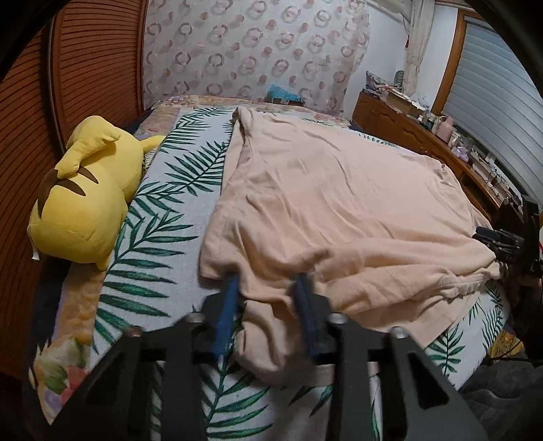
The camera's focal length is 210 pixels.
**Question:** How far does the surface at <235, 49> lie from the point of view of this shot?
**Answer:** 1401 millimetres

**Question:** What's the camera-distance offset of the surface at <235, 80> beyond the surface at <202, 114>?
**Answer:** 1333 millimetres

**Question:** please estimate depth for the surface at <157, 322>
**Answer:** 105 millimetres

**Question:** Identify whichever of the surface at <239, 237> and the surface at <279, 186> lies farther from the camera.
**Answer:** the surface at <279, 186>

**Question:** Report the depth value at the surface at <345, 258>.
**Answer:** 131 millimetres

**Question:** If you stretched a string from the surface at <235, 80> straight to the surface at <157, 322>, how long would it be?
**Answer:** 2157 millimetres

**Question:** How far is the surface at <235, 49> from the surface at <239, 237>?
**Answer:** 2109 millimetres

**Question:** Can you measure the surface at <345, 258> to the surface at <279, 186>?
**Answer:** 84 millimetres

